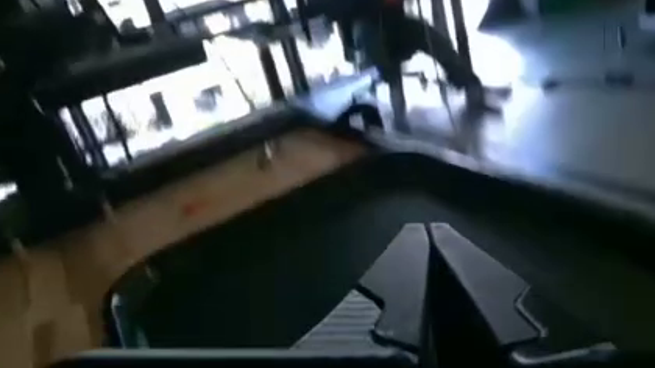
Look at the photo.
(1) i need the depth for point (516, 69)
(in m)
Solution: About 3.396 metres.
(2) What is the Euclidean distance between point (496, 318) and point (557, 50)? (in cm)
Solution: About 401.2 centimetres.
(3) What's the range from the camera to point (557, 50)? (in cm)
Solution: About 356.0 centimetres.
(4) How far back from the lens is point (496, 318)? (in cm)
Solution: About 6.4 centimetres.
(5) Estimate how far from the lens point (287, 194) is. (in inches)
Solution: About 22.5 inches.
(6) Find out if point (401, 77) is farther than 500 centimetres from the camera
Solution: No.
